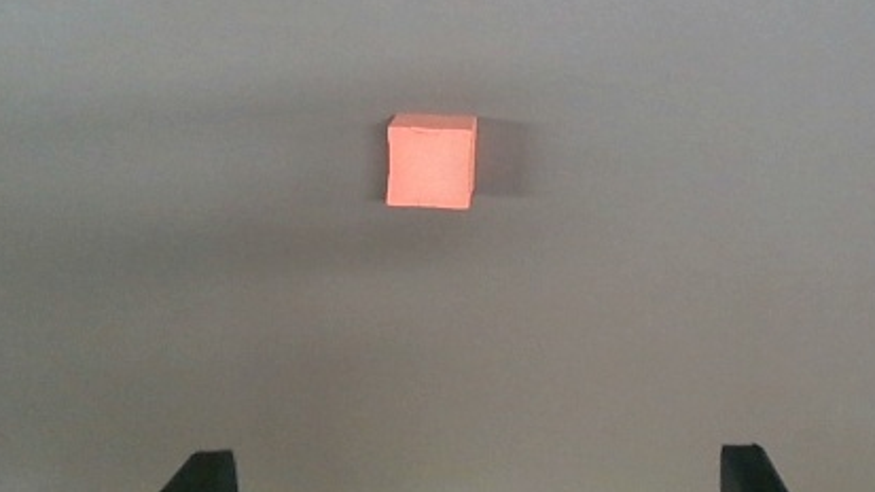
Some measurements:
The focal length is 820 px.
Q1. How far is the orange block at (433,162) displaced sideways from the gripper fingers? Say it as you would aloud.
A1. left six centimetres

Q2. How far forward, along the gripper's axis, is the orange block at (433,162) from the tips of the jaws? Say it as you would aloud.
A2. forty-four centimetres

